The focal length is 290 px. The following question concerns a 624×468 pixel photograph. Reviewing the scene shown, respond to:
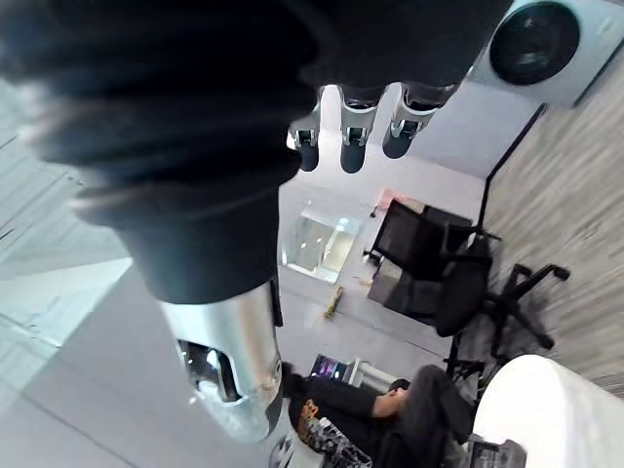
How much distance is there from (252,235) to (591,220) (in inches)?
67.23

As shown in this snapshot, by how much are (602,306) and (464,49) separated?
143.4cm

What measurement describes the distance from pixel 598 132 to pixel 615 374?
121.2 cm

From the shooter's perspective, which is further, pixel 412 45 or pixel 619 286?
pixel 619 286

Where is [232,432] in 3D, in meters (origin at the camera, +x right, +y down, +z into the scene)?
(-0.037, 0.097, 0.151)

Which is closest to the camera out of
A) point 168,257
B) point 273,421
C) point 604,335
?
point 168,257

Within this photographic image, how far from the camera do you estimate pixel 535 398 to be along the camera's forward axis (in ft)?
1.946

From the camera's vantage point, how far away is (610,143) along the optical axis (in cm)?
129.1

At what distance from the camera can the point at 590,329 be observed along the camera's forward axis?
3.389 feet

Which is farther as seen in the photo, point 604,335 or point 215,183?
point 604,335

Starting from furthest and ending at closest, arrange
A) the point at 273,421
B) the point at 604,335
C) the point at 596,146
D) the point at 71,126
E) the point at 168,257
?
the point at 596,146, the point at 604,335, the point at 273,421, the point at 168,257, the point at 71,126

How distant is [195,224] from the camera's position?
6.1cm

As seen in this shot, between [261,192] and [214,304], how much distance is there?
0.036 metres

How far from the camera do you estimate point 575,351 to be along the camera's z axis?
3.482 ft

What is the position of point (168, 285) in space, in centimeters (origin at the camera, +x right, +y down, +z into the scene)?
(-4.4, 1.3, 9.4)

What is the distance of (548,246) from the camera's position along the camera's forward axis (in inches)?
59.47

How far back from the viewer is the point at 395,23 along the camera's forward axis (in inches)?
1.80

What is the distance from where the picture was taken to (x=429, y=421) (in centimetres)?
102.6

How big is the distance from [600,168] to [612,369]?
938 mm

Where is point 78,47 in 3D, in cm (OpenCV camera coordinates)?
(-2.9, -2.6, 3.8)

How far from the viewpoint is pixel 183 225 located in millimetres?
61

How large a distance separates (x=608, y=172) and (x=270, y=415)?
69.55 inches

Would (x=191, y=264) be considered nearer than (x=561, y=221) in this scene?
Yes
